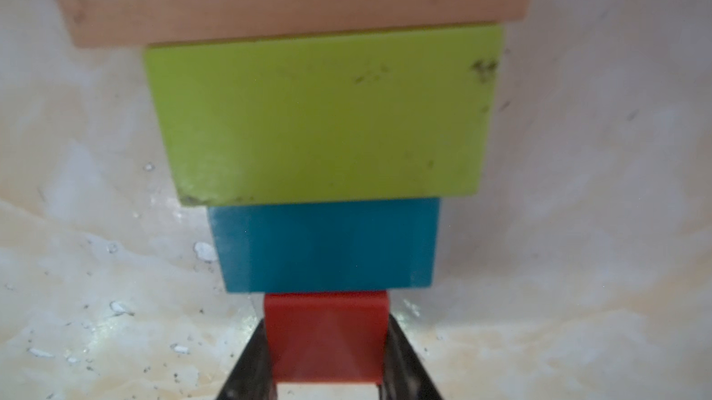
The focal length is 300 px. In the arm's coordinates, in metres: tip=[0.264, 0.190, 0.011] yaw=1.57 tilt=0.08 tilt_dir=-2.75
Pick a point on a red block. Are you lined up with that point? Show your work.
Red block: pixel (326, 344)
Going straight down, the gripper lands at: (327, 334)
Offset right in the picture ≈ 0.000 m
Offset up in the picture ≈ 0.014 m (measured parallel to the ground, though from here the point appears below the landing spot)
Picture right, in the arm's axes = (cos(yaw), sin(yaw)) = (cos(1.57), sin(1.57)) = (0.001, 1.000)
Picture up, in the arm's axes = (-sin(yaw), cos(yaw)) = (-1.000, 0.001)
Move = offset right × picture right + offset up × picture up = 0.000 × (0.001, 1.000) + 0.014 × (-1.000, 0.001) = (-0.014, 0.000) m
Goal = tip + move = (0.264, 0.190) + (-0.014, 0.000) = (0.250, 0.190) m
Length of the move = √((-0.014)² + 0.000²) = 0.014 m
Lined up (within 0.02 m)? 0.014 < 0.02, so yes
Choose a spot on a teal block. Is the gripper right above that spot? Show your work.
Teal block: pixel (324, 246)
Going straight down, the gripper lands at: (327, 334)
Offset right in the picture ≈ -0.001 m
Offset up in the picture ≈ 0.042 m
Picture right, in the arm's axes = (cos(yaw), sin(yaw)) = (cos(1.57), sin(1.57)) = (0.001, 1.000)
Picture up, in the arm's axes = (-sin(yaw), cos(yaw)) = (-1.000, 0.001)
Move = offset right × picture right + offset up × picture up = -0.001 × (0.001, 1.000) + 0.042 × (-1.000, 0.001) = (-0.042, -0.001) m
Goal = tip + move = (0.264, 0.190) + (-0.042, -0.001) = (0.222, 0.189) m
Length of the move = √((-0.042)² + (-0.001)²) = 0.042 m
Lined up (within 0.02 m)? 0.042 ≥ 0.02, so no
